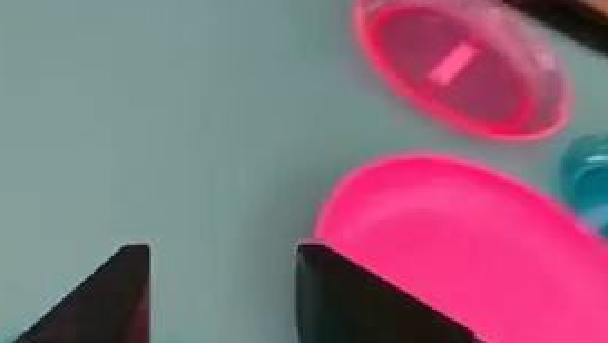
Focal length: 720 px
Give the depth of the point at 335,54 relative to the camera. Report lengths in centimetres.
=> 48.5
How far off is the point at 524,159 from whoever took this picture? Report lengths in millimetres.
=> 493
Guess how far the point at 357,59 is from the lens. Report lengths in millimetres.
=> 492
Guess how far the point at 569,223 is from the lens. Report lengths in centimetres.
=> 43.2
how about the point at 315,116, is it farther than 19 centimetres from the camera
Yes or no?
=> yes
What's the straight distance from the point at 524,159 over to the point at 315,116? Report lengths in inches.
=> 5.7
